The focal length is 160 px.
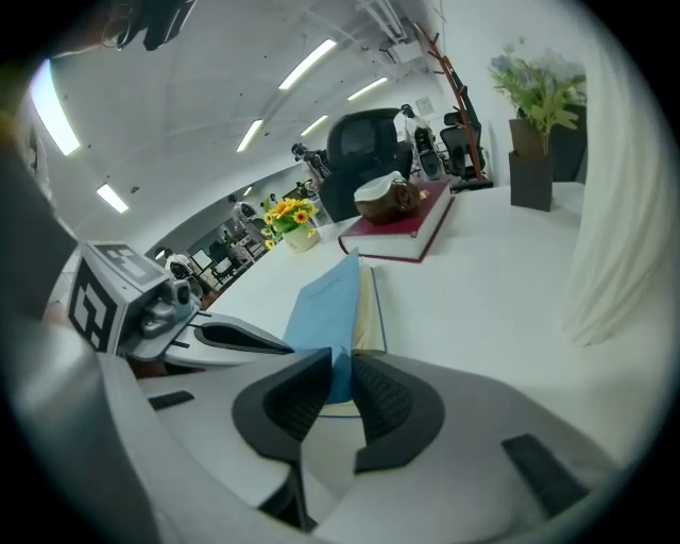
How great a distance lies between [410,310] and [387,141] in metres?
0.542

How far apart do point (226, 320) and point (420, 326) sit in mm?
191

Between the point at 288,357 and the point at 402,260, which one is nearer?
the point at 288,357

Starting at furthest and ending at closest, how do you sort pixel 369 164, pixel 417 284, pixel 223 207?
pixel 223 207 > pixel 369 164 > pixel 417 284

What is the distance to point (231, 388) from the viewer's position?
1.69 inches

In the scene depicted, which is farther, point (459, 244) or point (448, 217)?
point (448, 217)

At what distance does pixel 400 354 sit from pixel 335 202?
0.504 metres

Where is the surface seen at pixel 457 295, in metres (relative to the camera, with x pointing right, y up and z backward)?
(0.126, -0.032, -0.148)

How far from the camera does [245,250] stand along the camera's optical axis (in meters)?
3.614

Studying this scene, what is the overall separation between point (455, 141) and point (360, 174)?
1.999 meters

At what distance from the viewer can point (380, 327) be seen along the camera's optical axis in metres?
0.165

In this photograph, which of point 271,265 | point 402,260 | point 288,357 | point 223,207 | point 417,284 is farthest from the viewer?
point 223,207

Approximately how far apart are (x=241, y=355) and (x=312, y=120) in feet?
21.270

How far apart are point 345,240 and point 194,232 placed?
5.067m

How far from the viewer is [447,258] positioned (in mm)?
195

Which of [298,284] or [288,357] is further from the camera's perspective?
[298,284]

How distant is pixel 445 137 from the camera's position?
1.392 meters

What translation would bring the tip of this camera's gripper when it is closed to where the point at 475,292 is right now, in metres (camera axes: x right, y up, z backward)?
(0.150, 0.025, -0.032)

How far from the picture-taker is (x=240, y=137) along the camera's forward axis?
320.8 centimetres

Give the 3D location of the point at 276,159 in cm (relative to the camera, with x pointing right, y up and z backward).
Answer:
(-197.3, 328.4, -414.9)

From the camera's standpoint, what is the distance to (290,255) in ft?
1.754

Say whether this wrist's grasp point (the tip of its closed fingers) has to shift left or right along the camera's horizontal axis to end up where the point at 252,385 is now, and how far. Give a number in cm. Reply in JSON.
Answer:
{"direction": "left", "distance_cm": 2.8}

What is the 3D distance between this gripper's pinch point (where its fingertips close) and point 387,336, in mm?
75

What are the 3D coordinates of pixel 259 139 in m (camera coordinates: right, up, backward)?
(-2.359, 3.692, -3.584)

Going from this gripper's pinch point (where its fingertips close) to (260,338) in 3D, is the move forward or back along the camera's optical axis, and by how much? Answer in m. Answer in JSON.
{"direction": "forward", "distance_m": 0.022}

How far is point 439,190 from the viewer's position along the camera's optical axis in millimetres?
277

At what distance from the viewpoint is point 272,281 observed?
0.430 metres
